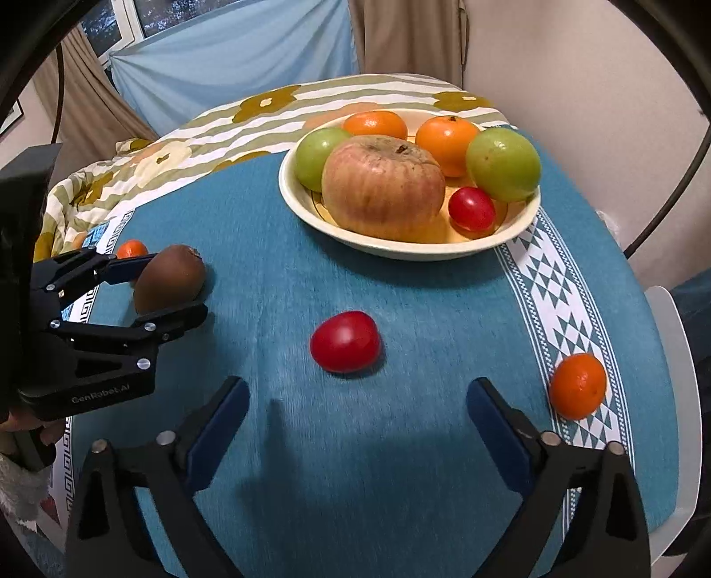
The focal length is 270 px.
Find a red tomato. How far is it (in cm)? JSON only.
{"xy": [344, 344], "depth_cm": 12.7}
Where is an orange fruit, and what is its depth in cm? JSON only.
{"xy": [578, 382], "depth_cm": 9.8}
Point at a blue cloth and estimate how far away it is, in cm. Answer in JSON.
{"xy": [371, 474], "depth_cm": 11.6}
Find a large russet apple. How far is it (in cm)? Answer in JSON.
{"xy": [383, 185], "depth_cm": 12.0}
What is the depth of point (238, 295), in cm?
17.4
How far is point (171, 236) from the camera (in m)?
0.219
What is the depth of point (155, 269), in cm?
15.0
